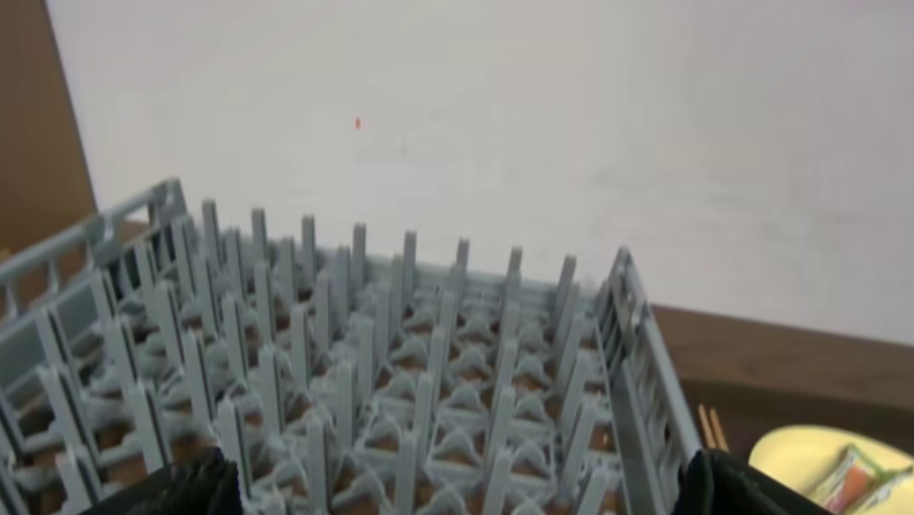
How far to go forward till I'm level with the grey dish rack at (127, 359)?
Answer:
around 247 mm
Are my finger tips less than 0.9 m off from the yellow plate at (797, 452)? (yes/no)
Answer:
yes
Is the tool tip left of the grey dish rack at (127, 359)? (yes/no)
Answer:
no
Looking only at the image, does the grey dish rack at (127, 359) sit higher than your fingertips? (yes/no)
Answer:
yes
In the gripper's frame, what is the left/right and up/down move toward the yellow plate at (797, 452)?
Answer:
right 281 mm, then down 232 mm
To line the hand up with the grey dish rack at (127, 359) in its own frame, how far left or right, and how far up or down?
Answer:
left 236 mm, then down 137 mm
